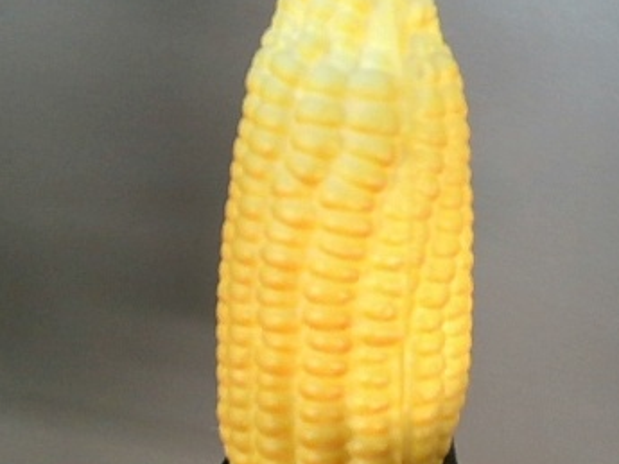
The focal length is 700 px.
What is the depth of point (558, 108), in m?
0.31
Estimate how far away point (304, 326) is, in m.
0.12
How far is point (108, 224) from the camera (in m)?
0.34
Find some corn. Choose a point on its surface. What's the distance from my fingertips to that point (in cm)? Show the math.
Where the fingertips would meet: pixel (346, 452), depth ≈ 16.4 cm
Corn: pixel (345, 255), depth ≈ 11.5 cm
Ahead = object depth - fingertip depth = 11.5 - 16.4 = -4.9 cm
Right of the fingertips ≈ 0.3 cm
Down from the fingertips ≈ -5.1 cm
Distance = √(ahead² + right² + down²) = √((-4.9)² + 0.3² + (-5.1)²) = 7.1 cm
